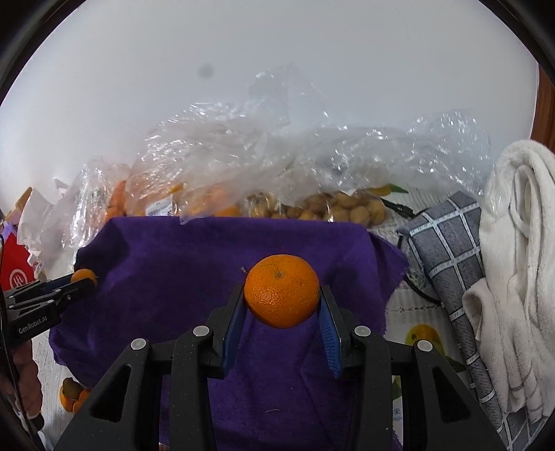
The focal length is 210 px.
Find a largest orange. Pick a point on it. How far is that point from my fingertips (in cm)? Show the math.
Where the fingertips would meet: pixel (283, 295), depth ≈ 12.9 cm
Largest orange: pixel (282, 285), depth ≈ 9.8 cm
Forward = object depth - fingertip depth = 9.8 - 12.9 = -3.1 cm
Right of the fingertips ≈ -0.1 cm
Down from the fingertips ≈ -1.4 cm
Total distance = sqrt(forward^2 + right^2 + down^2) = sqrt((-3.1)^2 + (-0.1)^2 + (-1.4)^2) = 3.4 cm
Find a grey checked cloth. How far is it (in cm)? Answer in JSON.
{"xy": [442, 237], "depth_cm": 15.6}
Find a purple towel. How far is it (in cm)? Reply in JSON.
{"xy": [162, 273], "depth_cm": 20.7}
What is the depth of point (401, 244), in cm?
19.9
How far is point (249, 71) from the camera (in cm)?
19.8
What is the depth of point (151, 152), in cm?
23.0
